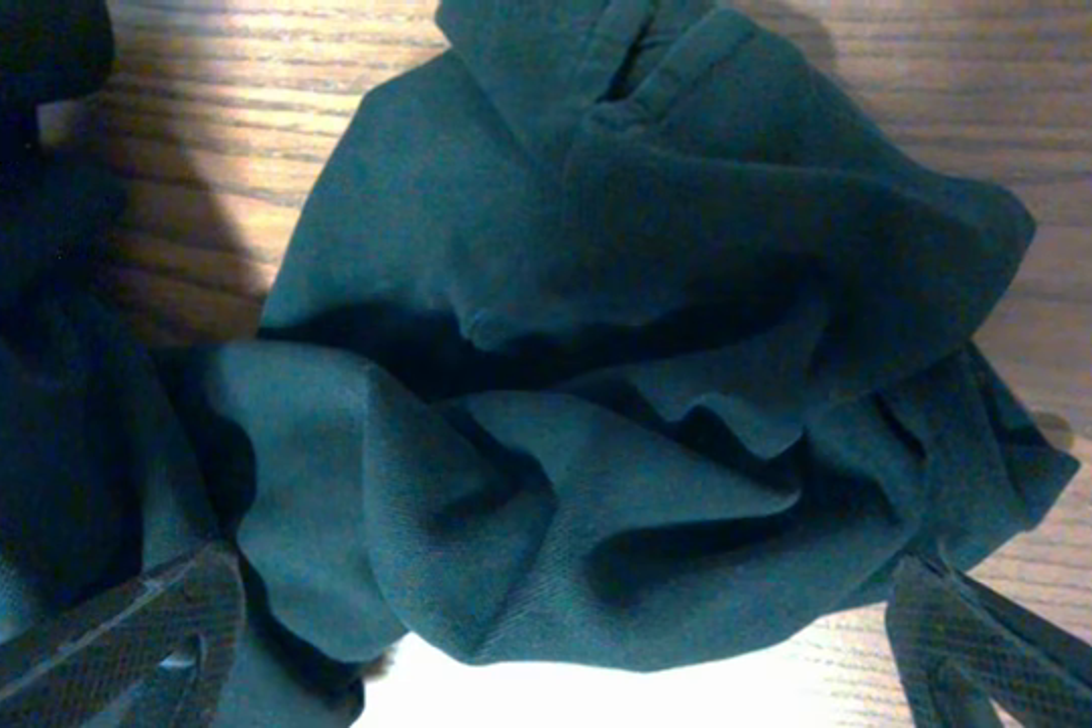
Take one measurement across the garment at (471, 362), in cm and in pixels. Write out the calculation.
Real size ≈ 13.6 cm
Edges: (430, 64), (513, 661)
Size in pixels = √((513 - 430)² + (661 - 64)²) = 603 px
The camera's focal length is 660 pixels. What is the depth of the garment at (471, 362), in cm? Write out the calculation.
Depth = focal length × real size / size in pixels = 660 × 13.6 / 603 = 14.9 cm
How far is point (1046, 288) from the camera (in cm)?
15.6
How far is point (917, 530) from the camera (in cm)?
14.3
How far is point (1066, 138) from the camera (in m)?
0.154
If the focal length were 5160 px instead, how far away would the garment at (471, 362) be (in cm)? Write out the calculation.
Depth = focal length × real size / size in pixels = 5160 × 13.6 / 603 = 116.4 cm
